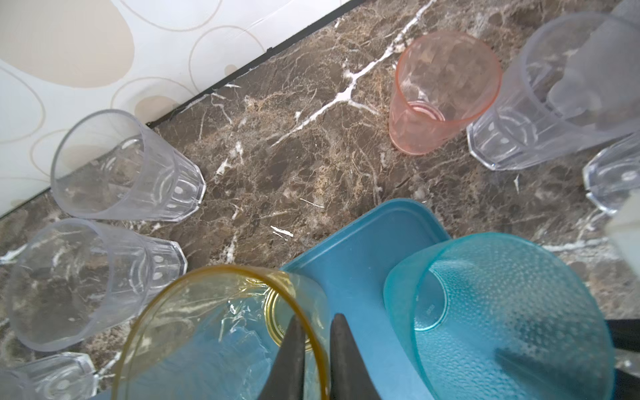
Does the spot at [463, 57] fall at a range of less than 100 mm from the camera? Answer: No.
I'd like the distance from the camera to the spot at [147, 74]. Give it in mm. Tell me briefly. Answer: 264 mm.
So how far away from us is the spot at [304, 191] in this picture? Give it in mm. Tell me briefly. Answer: 243 mm from the camera.
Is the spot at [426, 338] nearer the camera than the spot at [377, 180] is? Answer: Yes.
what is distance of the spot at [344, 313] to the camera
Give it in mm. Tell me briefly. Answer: Depth: 209 mm.
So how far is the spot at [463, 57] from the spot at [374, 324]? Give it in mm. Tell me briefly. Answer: Approximately 224 mm.
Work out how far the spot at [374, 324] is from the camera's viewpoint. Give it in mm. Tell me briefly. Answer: Estimated at 204 mm.
